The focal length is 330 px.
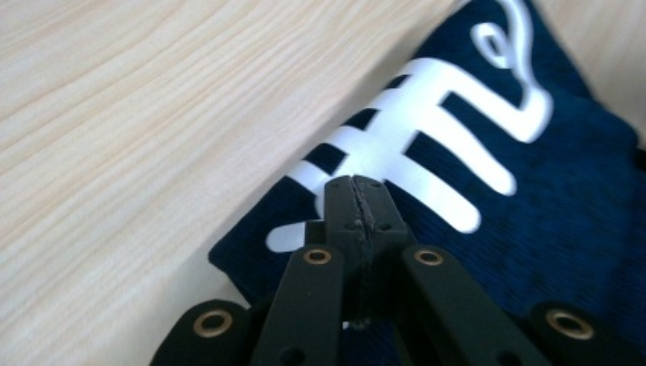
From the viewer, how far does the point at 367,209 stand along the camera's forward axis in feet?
0.290

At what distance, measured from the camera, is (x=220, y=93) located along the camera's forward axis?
6.94 inches

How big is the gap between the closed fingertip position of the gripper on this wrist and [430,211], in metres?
0.036

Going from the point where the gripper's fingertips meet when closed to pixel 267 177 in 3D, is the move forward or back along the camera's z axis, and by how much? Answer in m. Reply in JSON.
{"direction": "forward", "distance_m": 0.048}

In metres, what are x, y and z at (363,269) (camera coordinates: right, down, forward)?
(0.010, 0.021, 0.080)

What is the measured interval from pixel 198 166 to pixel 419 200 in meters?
0.103

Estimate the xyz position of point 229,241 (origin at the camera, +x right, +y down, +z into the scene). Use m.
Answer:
(-0.036, 0.022, 0.126)

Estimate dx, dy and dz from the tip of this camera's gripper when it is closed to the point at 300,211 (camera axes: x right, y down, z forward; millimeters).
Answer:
(-18, 3, 12)

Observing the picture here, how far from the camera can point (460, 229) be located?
13.2 cm

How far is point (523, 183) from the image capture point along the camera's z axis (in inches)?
6.37

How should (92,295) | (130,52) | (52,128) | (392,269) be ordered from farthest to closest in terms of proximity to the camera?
(130,52), (52,128), (92,295), (392,269)

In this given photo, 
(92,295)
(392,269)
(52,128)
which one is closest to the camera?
(392,269)

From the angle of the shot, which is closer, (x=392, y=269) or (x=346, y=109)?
(x=392, y=269)

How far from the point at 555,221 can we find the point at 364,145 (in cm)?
10.3

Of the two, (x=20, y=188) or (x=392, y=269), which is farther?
(x=20, y=188)

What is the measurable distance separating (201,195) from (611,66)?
27.8 cm

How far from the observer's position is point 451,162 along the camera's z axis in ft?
0.466

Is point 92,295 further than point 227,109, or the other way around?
point 227,109

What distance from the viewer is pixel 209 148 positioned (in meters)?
0.163

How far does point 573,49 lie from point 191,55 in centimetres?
25.3

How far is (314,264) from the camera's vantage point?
0.070 m

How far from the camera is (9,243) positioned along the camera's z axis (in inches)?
5.37

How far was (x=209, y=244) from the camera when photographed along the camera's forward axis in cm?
14.6

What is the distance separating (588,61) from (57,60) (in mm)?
327

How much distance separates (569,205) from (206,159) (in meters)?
0.181

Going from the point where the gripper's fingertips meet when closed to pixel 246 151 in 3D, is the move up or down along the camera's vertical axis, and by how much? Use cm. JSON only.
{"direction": "up", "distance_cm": 2.3}

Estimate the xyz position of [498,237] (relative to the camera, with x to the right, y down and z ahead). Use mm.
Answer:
(75, 23, 141)
